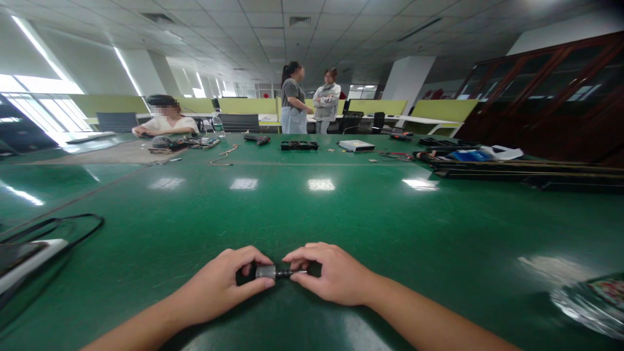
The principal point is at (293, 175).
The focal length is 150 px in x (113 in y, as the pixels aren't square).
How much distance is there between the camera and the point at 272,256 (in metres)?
0.30

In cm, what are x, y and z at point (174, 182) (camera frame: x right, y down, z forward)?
(-43.7, 3.3, 56.0)

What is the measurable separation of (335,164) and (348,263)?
22.90 inches

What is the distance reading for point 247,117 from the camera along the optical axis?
188.4cm

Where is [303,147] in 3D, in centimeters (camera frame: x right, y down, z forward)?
(6.9, -23.6, 95.5)

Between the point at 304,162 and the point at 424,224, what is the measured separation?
1.741 ft

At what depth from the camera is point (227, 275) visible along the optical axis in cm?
21.4

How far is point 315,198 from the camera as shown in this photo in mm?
475

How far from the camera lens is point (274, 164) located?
723mm

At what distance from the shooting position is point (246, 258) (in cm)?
24.5

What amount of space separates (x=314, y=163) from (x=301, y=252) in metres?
0.56

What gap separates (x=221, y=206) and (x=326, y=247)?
1.065 feet

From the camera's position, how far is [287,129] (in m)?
2.11

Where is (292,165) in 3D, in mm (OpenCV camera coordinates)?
(-2, -60, 712)

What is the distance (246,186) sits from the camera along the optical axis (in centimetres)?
53.6

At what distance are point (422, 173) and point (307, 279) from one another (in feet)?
2.46

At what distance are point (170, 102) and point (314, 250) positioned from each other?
1834mm

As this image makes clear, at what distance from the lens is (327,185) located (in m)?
0.55
